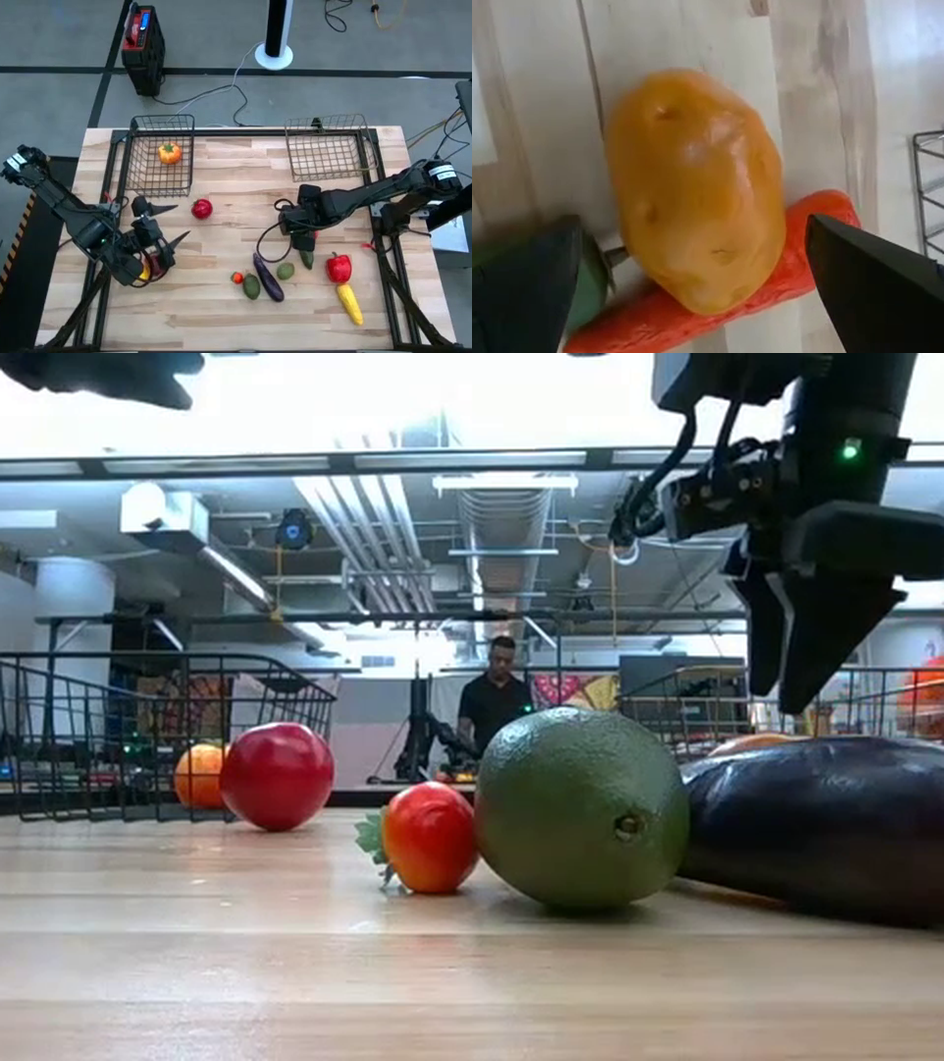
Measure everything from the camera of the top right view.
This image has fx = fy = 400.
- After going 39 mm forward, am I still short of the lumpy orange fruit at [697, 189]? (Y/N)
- N.
